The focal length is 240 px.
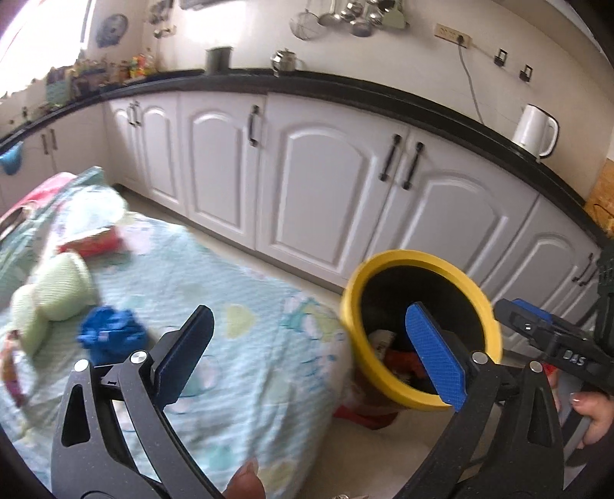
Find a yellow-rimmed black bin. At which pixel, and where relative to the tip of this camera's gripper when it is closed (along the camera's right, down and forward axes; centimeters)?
(422, 265), offset (20.6, 0.2, 25.3)

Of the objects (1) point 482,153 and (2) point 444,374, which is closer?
(2) point 444,374

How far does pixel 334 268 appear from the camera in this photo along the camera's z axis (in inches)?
31.86

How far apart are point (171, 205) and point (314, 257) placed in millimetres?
774

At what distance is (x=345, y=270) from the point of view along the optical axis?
793 mm

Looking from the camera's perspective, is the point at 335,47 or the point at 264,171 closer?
the point at 264,171

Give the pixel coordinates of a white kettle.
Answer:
(535, 131)

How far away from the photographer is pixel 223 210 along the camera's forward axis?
2.899ft

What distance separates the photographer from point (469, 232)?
529 mm

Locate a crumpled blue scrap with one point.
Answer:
(111,334)

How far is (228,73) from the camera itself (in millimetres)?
898

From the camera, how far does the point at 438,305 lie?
397 millimetres

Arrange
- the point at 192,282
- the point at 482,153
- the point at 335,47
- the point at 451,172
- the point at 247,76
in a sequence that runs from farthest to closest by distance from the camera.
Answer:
1. the point at 335,47
2. the point at 247,76
3. the point at 451,172
4. the point at 482,153
5. the point at 192,282

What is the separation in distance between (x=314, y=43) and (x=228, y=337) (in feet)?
4.053

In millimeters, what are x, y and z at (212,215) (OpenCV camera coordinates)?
(-394, -120, 933)

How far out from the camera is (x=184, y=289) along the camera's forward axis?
209 millimetres

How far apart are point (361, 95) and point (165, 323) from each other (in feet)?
1.834

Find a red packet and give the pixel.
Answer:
(92, 244)

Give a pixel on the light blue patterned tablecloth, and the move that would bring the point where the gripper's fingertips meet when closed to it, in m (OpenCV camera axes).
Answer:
(238, 284), offset (-0.068, 0.005, 0.098)

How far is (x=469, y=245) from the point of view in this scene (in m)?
0.548

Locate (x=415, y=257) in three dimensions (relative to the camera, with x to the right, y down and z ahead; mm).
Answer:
(191, 23, 383)

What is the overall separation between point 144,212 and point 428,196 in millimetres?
1367
